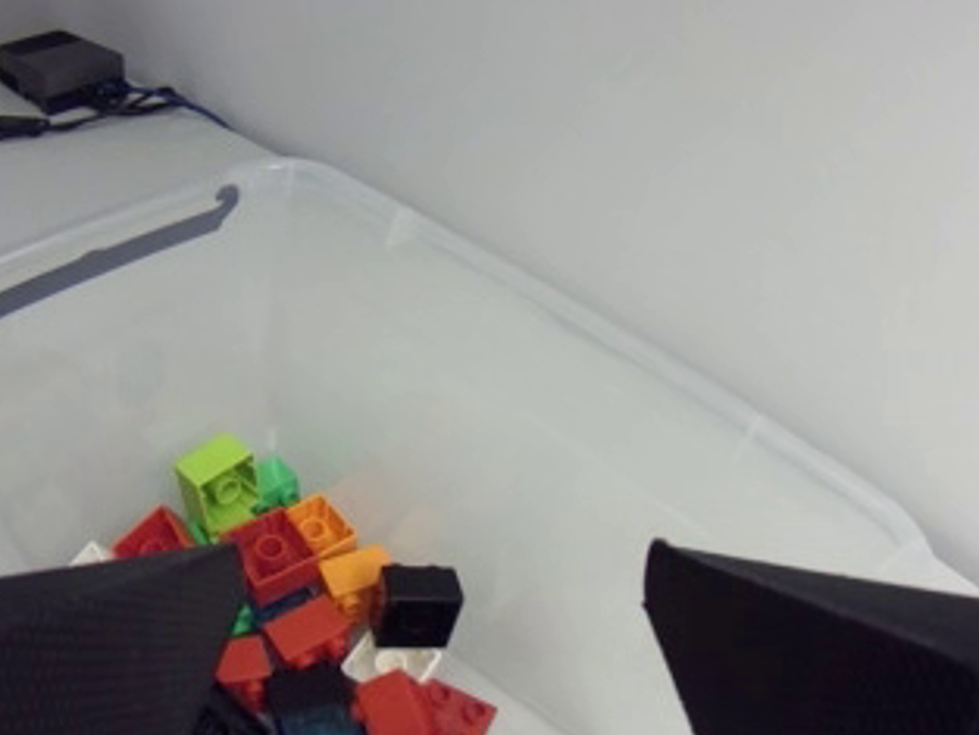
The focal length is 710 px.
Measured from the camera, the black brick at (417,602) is 27 centimeters away.
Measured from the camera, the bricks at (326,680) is 26 centimeters away.
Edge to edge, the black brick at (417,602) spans 3 centimeters.
